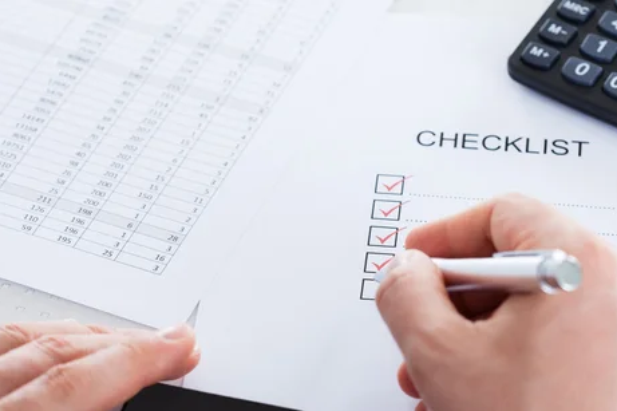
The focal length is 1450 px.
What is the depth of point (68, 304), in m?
0.576
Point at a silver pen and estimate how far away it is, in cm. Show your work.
Pixel: (513, 273)
Edges: (376, 276), (580, 271)
Apparent size = sqrt((580 - 376)^2 + (276 - 271)^2) = 204 px
Physical size: about 6.7 cm
Depth = focal length * physical size / apparent size = 1450 * 6.7 / 204 = 47.6 cm
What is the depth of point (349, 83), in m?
0.646
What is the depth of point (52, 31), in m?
0.676
